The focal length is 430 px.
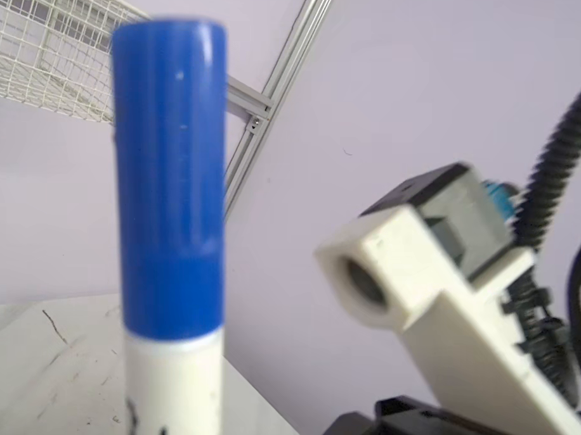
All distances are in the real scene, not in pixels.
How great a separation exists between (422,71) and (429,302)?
2.040 feet

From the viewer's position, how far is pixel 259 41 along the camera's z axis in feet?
2.279

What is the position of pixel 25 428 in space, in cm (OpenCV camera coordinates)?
(-27.1, 20.5, 37.9)

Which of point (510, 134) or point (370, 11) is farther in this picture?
point (370, 11)

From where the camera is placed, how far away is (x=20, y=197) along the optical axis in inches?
18.47

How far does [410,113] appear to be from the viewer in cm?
70.6

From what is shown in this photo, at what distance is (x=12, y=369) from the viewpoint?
0.429 meters

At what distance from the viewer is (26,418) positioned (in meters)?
0.388

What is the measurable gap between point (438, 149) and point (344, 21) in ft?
0.804

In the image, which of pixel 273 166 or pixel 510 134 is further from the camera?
pixel 273 166

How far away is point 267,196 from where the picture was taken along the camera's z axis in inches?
31.21

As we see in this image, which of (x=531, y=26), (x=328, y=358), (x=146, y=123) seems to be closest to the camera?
(x=146, y=123)

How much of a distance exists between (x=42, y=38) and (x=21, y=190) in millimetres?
178

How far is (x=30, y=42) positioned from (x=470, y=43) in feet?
1.864

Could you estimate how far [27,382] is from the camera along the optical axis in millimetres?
426

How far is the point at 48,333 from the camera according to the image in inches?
20.23

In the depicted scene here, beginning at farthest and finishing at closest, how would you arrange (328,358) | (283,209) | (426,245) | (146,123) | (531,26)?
(283,209) > (328,358) > (531,26) > (426,245) > (146,123)

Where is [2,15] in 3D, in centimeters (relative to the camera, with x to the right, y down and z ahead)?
(-26.7, -17.9, 36.1)

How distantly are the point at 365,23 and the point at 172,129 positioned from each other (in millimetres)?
753

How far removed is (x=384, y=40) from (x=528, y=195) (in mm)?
629

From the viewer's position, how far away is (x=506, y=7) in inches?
26.20

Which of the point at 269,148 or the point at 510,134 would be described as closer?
the point at 510,134

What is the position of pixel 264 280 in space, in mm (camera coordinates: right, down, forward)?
(-52, 107, 784)
